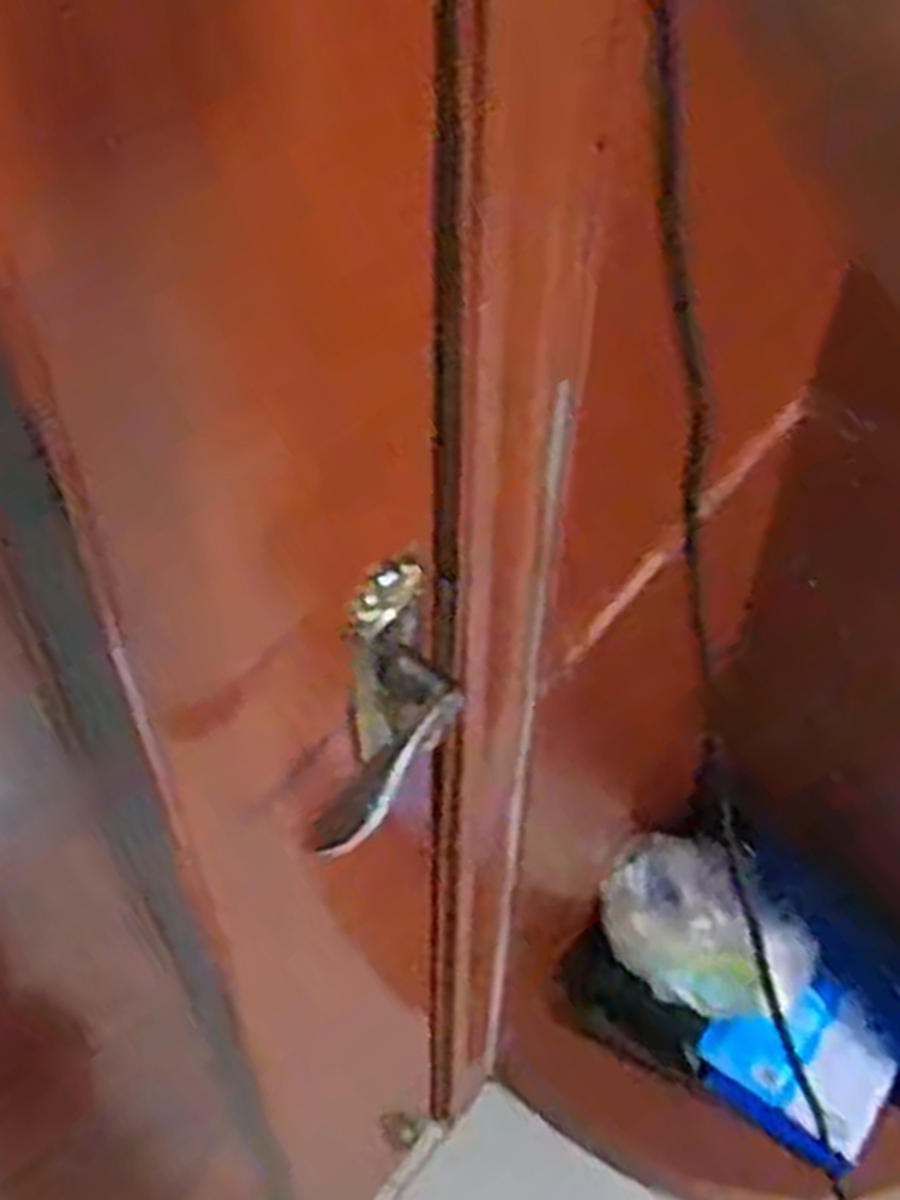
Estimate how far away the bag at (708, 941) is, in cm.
127.8
